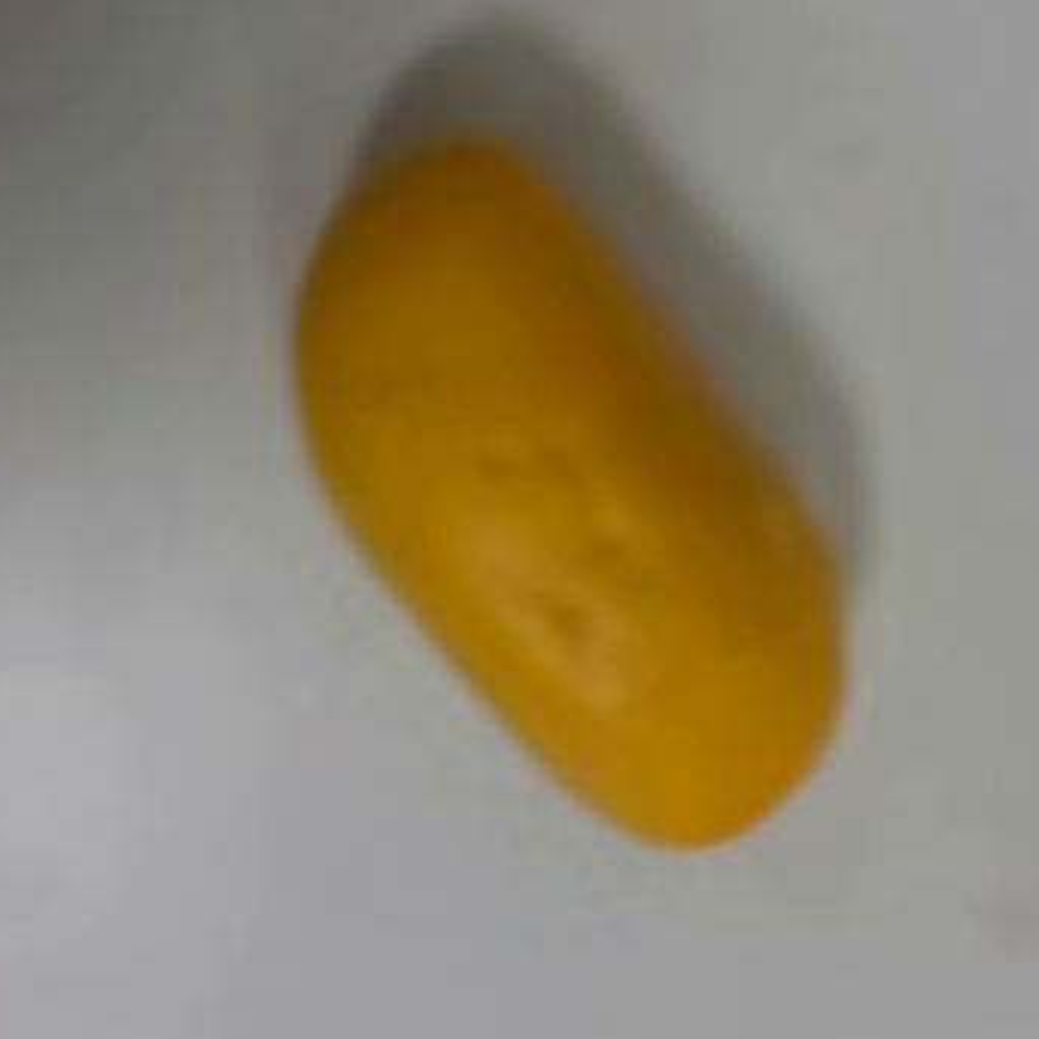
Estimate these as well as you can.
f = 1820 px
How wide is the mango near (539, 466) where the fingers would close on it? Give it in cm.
5.5 cm
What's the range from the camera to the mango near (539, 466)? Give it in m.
0.243 m
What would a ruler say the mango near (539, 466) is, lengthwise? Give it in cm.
10.6 cm
